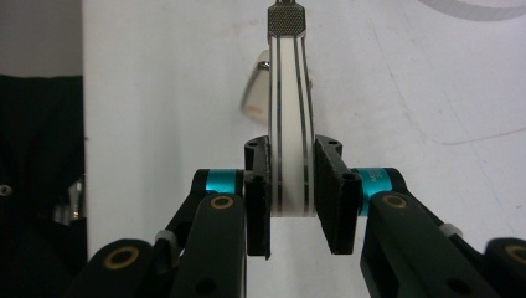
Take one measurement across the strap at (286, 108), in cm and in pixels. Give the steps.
Real size ~ 1.5 cm
Opposite edges: (268, 109), (311, 107)
Apparent size = sqrt((311 - 268)**2 + (109 - 107)**2) = 43 px
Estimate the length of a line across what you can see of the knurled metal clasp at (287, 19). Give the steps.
Real size ~ 1.4 cm
Opposite edges: (268, 19), (304, 19)
Apparent size = 304 - 268 = 36 px
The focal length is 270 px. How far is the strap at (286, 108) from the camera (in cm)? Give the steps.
Depth = focal length * real size / apparent size = 270 * 1.5 / 43 = 9.4 cm
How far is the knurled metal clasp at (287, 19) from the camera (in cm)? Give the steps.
Depth = focal length * real size / apparent size = 270 * 1.4 / 36 = 10.5 cm
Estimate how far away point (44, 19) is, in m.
1.113
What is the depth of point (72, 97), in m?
0.334
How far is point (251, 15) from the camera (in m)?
0.255
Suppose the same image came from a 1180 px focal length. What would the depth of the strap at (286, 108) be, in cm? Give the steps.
Depth = focal length * real size / apparent size = 1180 * 1.5 / 43 = 41.2 cm
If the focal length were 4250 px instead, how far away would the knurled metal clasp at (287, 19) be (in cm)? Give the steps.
Depth = focal length * real size / apparent size = 4250 * 1.4 / 36 = 165.3 cm
